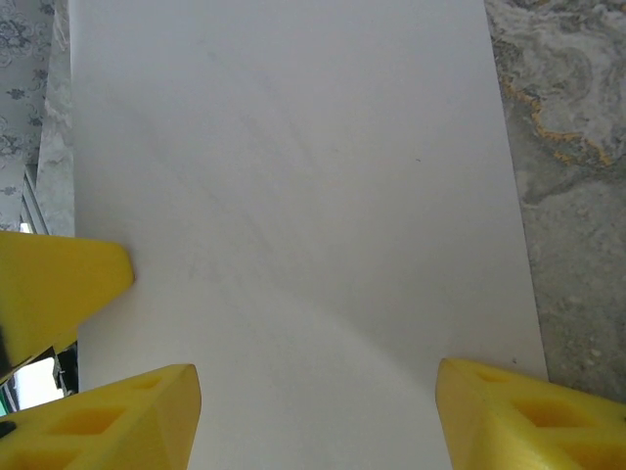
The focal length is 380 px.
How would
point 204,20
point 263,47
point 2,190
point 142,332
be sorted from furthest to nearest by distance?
point 2,190 > point 142,332 > point 204,20 > point 263,47

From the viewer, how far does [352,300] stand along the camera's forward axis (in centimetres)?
11.4

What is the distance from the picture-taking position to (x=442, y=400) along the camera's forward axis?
91 mm

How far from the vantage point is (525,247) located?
83 millimetres

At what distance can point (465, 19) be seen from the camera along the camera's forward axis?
0.089 m

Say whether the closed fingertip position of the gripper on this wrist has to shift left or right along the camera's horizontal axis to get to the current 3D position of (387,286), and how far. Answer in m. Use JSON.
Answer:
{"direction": "right", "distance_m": 0.019}

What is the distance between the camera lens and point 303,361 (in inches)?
5.07

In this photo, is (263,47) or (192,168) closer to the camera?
(263,47)

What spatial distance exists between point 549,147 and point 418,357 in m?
0.059

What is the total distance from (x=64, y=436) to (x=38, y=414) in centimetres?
1.1

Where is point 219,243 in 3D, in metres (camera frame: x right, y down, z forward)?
(-0.039, 0.003, 0.156)

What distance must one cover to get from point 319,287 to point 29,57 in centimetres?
42.2

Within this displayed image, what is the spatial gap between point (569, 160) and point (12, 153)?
515mm

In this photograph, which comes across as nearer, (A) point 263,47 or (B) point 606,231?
(B) point 606,231

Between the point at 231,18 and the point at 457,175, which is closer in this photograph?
the point at 457,175

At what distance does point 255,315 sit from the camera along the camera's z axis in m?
0.144

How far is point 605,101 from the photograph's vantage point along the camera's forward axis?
2.83 inches

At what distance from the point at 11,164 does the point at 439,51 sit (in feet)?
1.614

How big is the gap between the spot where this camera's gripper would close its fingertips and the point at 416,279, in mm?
36

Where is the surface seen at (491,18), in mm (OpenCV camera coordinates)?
(40, -49, 85)

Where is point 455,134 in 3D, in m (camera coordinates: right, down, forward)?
(0.034, -0.024, 0.092)

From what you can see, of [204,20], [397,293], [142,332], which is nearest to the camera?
[397,293]

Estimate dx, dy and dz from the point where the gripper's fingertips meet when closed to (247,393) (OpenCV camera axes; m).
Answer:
(-0.027, 0.027, 0.057)

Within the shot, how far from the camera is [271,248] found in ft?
0.448

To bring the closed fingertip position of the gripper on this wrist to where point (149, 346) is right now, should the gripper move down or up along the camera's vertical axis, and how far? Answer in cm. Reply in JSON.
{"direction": "down", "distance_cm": 2.3}

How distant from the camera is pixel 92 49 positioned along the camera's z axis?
228 millimetres

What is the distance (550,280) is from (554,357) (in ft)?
0.054
